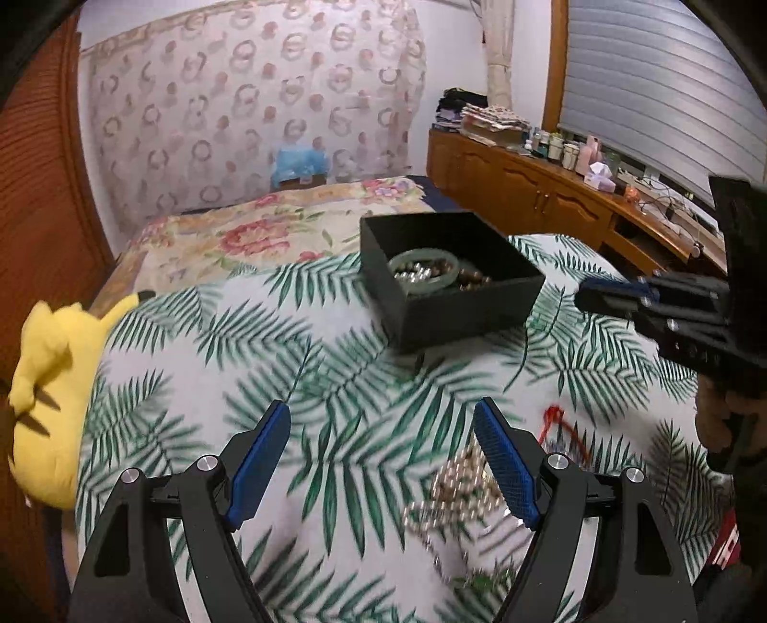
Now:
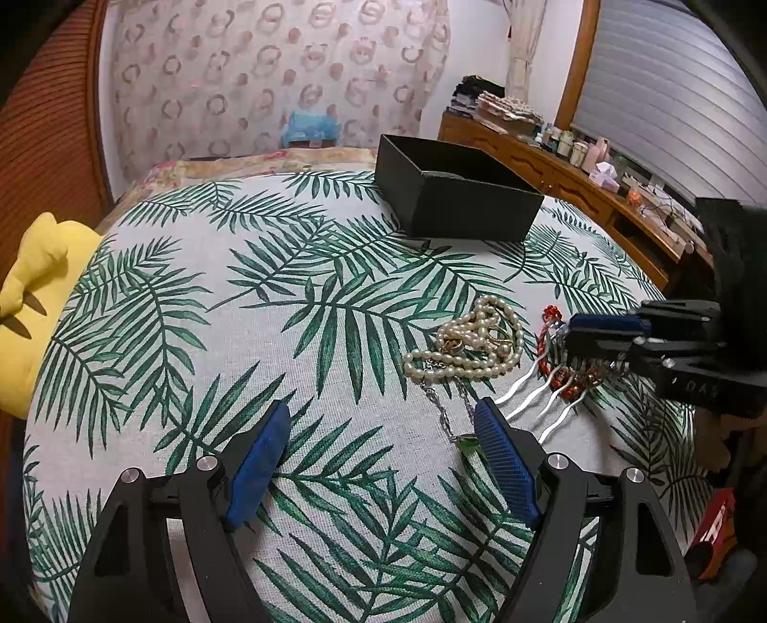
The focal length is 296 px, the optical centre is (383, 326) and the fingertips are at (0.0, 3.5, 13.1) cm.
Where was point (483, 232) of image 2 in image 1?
[481, 328]
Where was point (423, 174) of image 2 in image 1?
[407, 296]
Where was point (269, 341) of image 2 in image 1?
[277, 507]
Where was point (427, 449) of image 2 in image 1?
[424, 588]
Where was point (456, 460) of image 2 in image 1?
[450, 594]
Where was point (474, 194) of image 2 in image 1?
[465, 300]
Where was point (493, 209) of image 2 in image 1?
[489, 307]
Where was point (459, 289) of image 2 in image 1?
[455, 416]
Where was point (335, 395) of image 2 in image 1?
[342, 552]
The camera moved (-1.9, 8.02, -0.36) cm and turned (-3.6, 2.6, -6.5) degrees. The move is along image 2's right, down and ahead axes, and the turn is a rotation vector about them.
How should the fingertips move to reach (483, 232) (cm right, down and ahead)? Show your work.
Match in image 1: (481, 328)
Lens distortion: too large to triangulate
Estimated depth ≈ 24.5 cm
Right of the camera ≈ 9.0 cm
Down from the camera ≈ -8.4 cm
Offset = (right, down, depth) - fingertips = (9.0, -8.4, 24.5) - (0.0, 3.5, 13.1) = (9.0, -11.9, 11.4) cm
Between the fingers? no
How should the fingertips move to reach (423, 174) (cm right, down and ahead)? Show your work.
Match in image 1: (407, 296)
Lens distortion: too large to triangulate
Estimated depth ≈ 19.1 cm
Right of the camera ≈ 2.8 cm
Down from the camera ≈ -10.9 cm
Offset = (right, down, depth) - fingertips = (2.8, -10.9, 19.1) - (0.0, 3.5, 13.1) = (2.8, -14.4, 6.0) cm
Between the fingers? no
